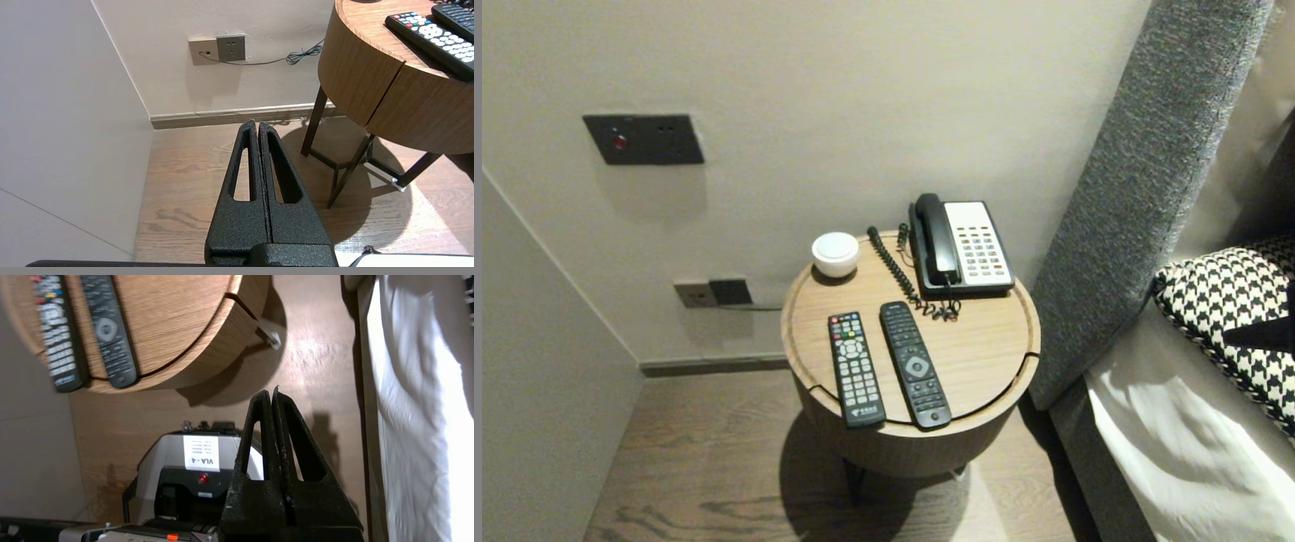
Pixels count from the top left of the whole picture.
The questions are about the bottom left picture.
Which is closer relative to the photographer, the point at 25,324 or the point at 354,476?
the point at 25,324

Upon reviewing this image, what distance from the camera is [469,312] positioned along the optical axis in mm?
270

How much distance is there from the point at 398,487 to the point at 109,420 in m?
1.00

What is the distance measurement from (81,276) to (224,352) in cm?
22.2

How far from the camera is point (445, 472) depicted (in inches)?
12.81

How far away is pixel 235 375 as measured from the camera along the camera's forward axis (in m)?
0.89

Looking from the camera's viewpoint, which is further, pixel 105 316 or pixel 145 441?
pixel 145 441

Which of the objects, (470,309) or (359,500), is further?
(359,500)

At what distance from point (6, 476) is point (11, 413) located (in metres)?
0.20

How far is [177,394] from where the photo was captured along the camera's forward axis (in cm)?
96.0

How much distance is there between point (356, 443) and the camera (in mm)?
799

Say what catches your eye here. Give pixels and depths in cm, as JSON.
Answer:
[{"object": "table", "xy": [175, 312], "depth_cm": 34.2}]

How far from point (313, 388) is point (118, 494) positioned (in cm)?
87.0

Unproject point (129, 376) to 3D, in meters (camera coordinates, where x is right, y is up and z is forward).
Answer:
(-0.145, 0.043, 0.353)

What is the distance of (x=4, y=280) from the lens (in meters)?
0.41

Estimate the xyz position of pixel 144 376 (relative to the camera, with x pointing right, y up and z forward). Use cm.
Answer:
(-13.1, 4.5, 37.0)

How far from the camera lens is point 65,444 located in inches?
41.80

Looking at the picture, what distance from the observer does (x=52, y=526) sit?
517mm
